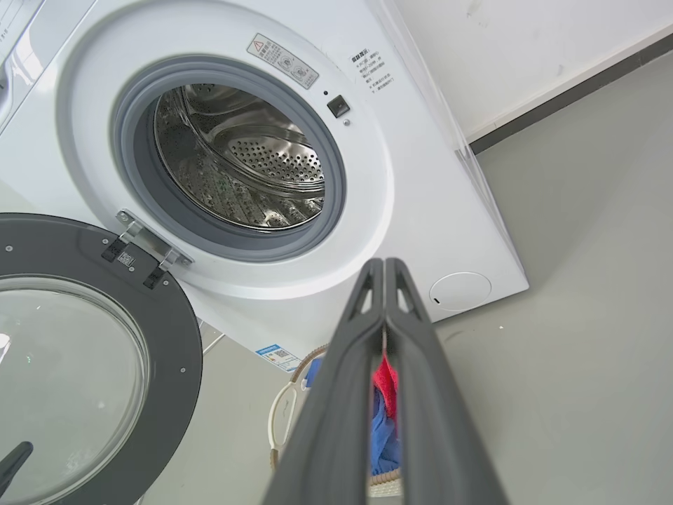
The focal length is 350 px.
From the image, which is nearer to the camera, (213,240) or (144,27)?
(144,27)

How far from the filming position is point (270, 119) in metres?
0.848

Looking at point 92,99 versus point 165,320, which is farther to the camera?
point 165,320

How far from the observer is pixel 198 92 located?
2.735 ft

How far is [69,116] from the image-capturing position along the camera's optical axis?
500 millimetres

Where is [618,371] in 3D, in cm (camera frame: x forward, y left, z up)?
(45.4, -41.1, -17.5)

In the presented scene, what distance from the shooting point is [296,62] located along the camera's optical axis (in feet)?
1.354

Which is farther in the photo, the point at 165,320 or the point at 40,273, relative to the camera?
the point at 165,320

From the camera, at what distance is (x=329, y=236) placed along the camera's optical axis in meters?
0.588

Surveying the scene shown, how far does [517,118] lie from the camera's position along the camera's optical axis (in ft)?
3.110

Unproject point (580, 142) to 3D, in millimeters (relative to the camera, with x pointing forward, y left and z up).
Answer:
(791, -610, 279)

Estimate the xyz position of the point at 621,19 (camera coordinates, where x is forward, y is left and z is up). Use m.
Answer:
(0.752, -0.707, 0.586)

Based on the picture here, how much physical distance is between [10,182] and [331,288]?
0.527 meters

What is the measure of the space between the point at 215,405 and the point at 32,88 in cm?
90.5

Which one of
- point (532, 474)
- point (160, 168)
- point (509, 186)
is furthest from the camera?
point (509, 186)

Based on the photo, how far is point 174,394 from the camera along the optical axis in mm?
606

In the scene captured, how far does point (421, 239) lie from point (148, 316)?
458 millimetres

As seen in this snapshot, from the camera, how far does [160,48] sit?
0.424m

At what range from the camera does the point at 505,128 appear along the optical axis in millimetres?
973

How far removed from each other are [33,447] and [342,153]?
1.875ft

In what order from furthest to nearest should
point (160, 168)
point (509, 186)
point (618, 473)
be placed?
point (509, 186) → point (160, 168) → point (618, 473)

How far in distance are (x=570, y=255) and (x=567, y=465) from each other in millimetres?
372

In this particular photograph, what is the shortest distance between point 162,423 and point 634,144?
42.46 inches
